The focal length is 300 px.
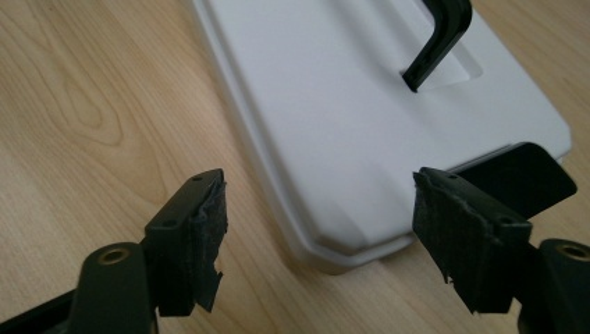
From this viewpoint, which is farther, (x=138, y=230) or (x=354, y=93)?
(x=354, y=93)

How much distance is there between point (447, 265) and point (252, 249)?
0.083 metres

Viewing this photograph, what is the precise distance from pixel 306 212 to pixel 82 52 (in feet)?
0.480

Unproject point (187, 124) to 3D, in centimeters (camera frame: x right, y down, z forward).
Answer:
(-5.5, -2.2, 15.5)

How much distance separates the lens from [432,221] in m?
0.089

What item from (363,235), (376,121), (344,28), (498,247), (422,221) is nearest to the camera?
(498,247)

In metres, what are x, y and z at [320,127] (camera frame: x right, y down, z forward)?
(0.012, -0.018, 0.137)

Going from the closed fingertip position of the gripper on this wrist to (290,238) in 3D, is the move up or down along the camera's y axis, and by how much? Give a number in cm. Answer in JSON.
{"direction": "down", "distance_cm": 2.5}

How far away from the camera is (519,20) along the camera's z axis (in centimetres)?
26.6

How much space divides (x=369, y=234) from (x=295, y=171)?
39 mm

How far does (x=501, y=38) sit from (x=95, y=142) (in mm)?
301

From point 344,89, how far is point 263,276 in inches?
3.78

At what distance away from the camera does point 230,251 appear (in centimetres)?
13.5

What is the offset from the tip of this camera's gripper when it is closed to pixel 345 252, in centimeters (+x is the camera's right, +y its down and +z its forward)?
(1.2, 2.9, 1.1)

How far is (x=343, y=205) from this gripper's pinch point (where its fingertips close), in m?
0.019

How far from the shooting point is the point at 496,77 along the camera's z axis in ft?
0.586

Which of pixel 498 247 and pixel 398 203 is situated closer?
pixel 498 247

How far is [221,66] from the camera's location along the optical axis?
15.4 centimetres

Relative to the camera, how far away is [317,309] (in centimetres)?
13.3

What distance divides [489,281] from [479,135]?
108 millimetres

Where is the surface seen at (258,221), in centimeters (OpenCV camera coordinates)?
(-1.7, 2.6, 14.3)

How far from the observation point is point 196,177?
0.093 m

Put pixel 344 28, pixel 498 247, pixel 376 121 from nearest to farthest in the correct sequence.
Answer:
pixel 498 247 → pixel 376 121 → pixel 344 28

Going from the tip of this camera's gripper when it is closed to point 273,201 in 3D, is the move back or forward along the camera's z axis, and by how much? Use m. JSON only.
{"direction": "forward", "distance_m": 0.024}

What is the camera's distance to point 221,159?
152mm

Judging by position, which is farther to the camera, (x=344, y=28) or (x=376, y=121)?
(x=344, y=28)

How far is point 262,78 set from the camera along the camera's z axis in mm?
143
